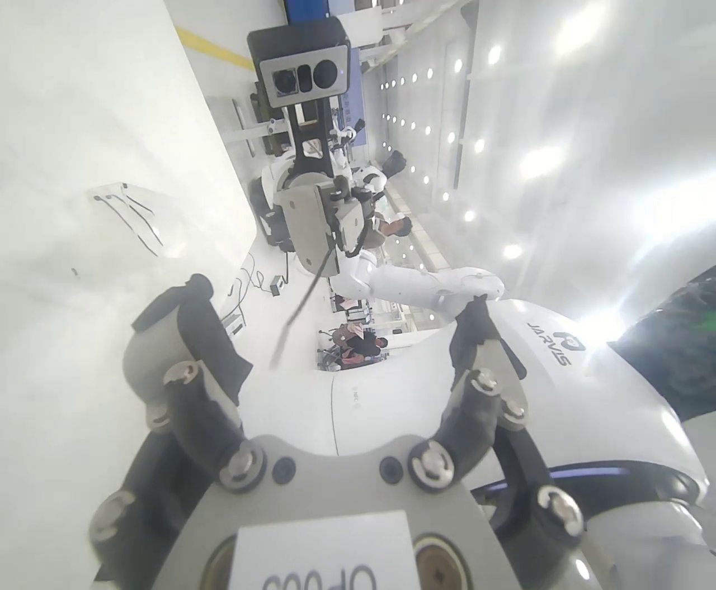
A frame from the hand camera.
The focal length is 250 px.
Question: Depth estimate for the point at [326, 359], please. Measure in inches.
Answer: 157.2 in

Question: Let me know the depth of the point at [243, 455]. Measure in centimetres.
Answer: 6.3 cm

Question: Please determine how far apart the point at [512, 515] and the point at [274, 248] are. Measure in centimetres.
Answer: 259.9 cm

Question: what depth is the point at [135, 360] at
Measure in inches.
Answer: 3.2 in

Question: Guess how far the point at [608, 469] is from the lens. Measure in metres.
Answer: 0.232 m

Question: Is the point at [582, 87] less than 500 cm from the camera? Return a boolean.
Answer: true

